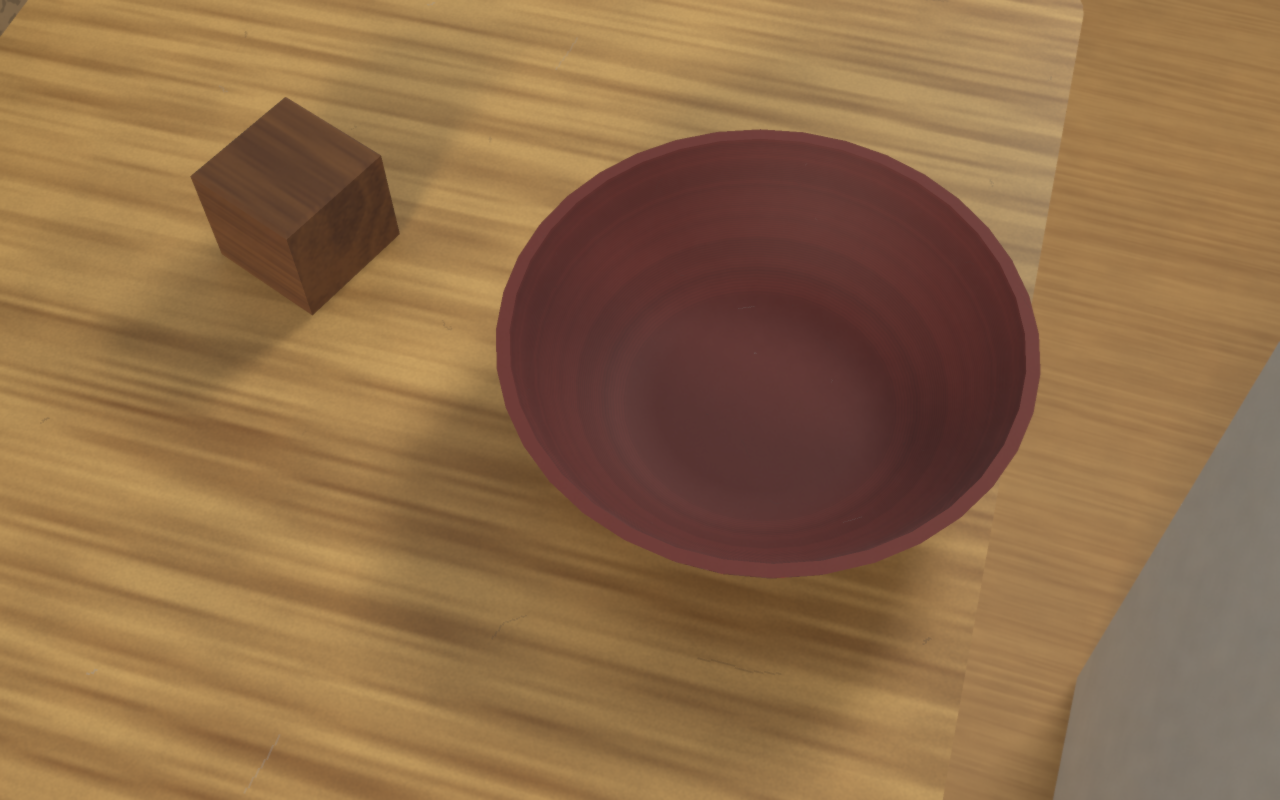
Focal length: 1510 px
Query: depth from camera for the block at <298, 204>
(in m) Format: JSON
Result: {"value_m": 0.347}
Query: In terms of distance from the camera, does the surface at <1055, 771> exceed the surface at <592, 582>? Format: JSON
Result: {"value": true}
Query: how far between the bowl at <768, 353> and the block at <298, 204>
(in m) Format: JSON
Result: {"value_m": 0.115}
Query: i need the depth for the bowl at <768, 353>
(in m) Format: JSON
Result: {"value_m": 0.356}
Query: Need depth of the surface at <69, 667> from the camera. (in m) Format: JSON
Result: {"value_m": 0.321}
